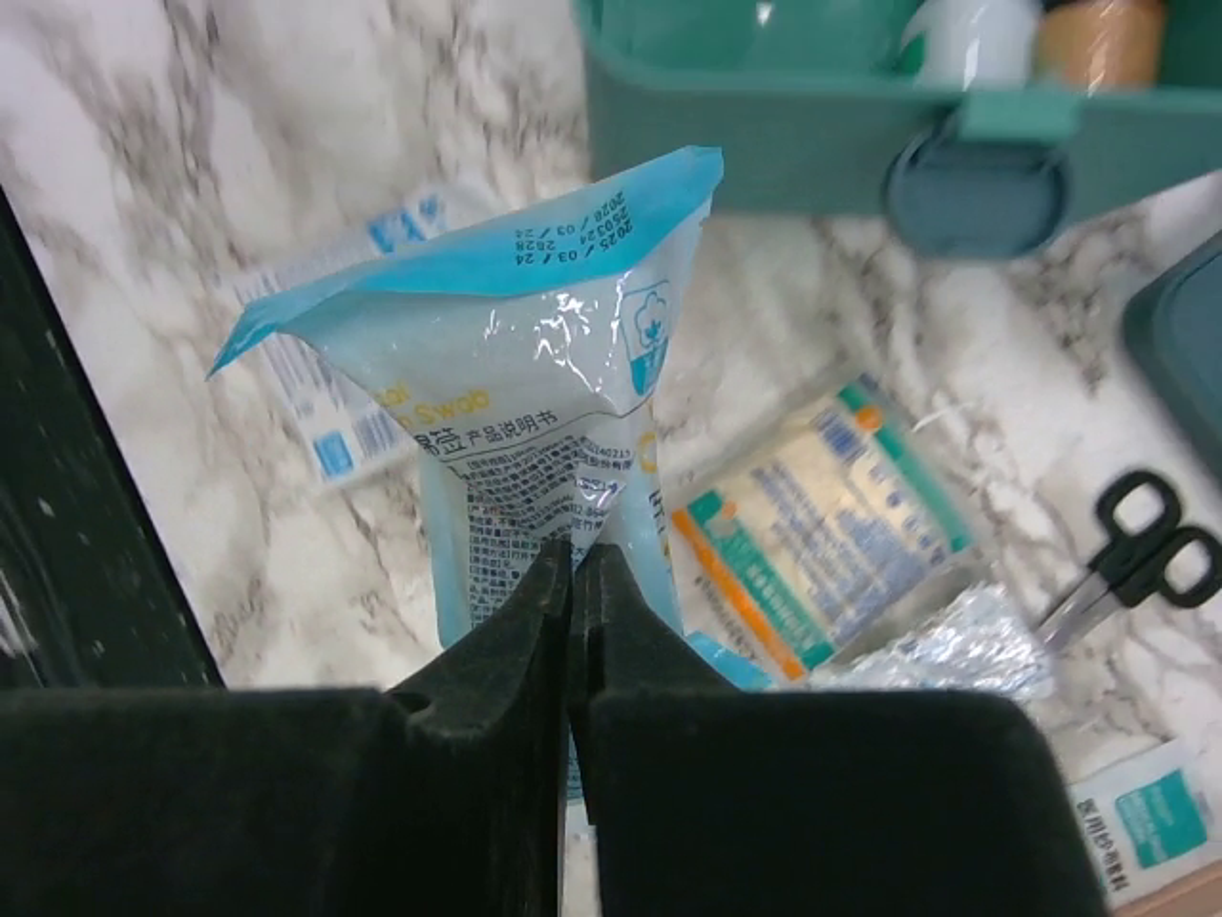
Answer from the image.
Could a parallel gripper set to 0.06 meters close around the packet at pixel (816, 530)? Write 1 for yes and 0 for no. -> 0
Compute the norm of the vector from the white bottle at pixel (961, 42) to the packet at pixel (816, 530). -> 0.177 meters
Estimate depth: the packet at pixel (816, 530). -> 0.283 meters
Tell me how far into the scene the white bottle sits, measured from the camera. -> 0.255 meters
